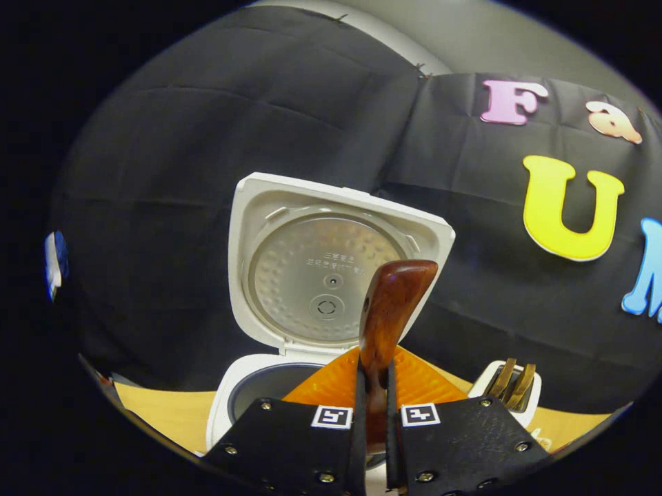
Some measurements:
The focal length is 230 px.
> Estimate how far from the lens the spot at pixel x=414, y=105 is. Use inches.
26 inches
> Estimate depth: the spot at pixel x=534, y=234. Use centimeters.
39 centimeters
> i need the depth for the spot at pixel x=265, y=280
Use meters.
0.21 meters
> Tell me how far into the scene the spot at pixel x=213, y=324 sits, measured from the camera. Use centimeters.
83 centimeters
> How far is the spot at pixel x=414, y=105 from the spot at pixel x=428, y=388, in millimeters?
951 millimeters
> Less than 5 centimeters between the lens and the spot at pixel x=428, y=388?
No
